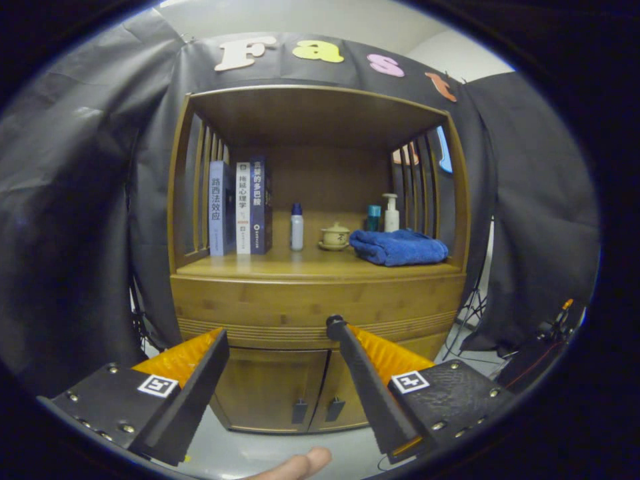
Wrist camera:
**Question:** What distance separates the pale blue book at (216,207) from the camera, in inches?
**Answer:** 17.7 inches

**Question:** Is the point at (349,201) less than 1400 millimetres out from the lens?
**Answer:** Yes

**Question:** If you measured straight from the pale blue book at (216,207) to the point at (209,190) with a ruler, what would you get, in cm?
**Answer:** 5.0 centimetres

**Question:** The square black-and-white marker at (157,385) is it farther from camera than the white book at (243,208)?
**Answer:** No

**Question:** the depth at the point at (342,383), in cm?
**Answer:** 35.8 centimetres

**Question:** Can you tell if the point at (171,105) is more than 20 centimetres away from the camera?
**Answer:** Yes

